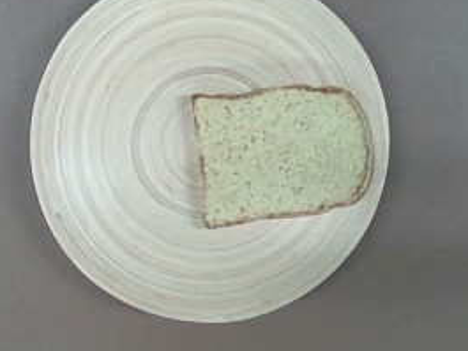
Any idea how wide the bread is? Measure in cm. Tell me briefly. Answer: 14.1 cm, roughly.
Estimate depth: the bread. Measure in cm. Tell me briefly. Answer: 57.4 cm.
